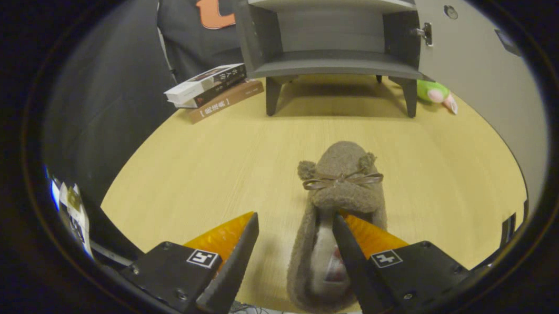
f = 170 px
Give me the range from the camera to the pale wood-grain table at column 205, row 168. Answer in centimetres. That's 29.7 cm.
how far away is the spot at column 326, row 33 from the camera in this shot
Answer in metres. Depth: 0.385 m.
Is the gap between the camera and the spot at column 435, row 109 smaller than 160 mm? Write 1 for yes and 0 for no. 0
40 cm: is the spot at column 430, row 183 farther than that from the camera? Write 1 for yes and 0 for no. 0
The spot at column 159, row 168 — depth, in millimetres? Estimated at 328 mm.
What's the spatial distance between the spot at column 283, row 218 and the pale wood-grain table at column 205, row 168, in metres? 0.185 m
